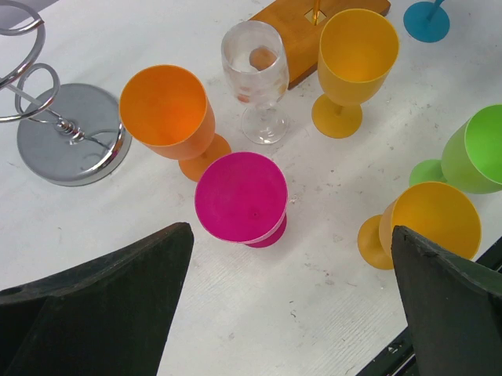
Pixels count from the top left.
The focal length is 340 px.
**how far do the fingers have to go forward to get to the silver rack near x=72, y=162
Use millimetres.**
231

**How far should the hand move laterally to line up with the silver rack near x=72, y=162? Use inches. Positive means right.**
-12.0

